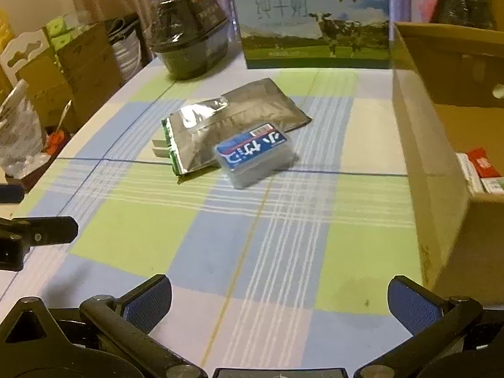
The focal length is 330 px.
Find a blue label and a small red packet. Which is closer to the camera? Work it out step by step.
Blue label: pixel (245, 147), depth ≈ 38.4 cm
Small red packet: pixel (478, 157), depth ≈ 33.1 cm
Compare the depths: 33.1 < 38.4
Closer to the camera: small red packet
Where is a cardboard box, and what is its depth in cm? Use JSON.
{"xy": [493, 91], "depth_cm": 41.8}
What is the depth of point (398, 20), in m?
1.288
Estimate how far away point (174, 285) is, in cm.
29.6
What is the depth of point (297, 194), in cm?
36.4
